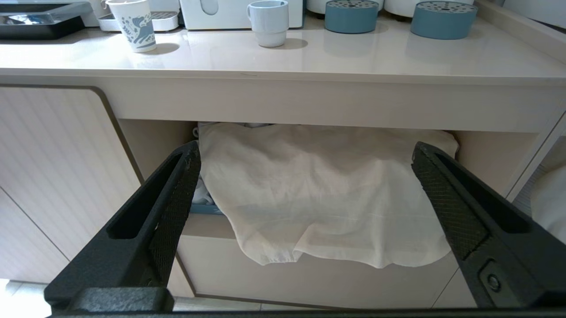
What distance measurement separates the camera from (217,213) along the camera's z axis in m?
0.863

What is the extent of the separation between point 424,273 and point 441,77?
0.595 meters

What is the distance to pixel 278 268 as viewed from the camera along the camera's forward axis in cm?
86.9

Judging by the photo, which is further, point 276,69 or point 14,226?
point 14,226

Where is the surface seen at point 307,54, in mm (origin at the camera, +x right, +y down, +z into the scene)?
(44, -197, 540)

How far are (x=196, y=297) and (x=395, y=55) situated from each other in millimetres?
1021

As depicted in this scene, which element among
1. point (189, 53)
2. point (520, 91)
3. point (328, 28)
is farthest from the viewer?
point (328, 28)

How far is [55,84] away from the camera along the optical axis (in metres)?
0.543

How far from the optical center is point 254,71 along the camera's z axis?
483mm

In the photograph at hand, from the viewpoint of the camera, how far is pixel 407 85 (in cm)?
46.8

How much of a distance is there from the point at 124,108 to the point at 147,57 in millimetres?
110

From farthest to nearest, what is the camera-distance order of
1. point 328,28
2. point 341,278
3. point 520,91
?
point 341,278
point 328,28
point 520,91

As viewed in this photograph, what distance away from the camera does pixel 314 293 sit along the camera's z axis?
3.114 feet

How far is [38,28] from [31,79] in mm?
179

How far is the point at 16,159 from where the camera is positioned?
2.214ft

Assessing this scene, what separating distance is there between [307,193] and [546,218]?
0.603m

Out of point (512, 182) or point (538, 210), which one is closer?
point (512, 182)

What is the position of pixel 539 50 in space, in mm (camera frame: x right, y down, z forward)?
(463, -196, 520)

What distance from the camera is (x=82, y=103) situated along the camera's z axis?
1.803 ft

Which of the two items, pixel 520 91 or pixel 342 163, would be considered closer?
pixel 520 91

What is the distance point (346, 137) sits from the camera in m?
0.818

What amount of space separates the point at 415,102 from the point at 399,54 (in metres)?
0.105

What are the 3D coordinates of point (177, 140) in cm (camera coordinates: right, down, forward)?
(-30.8, -5.6, 83.4)
